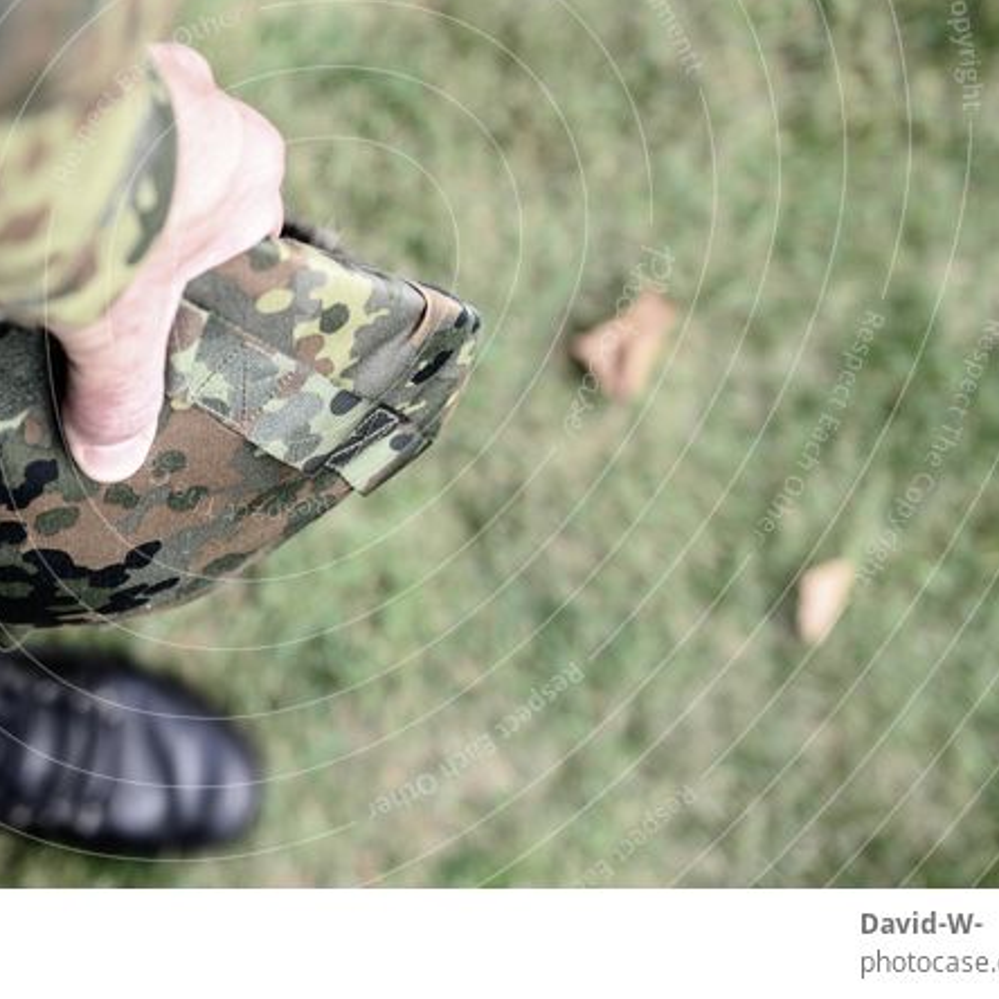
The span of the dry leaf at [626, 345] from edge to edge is 1.5 inches.
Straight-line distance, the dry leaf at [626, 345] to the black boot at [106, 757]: 14.4 inches.
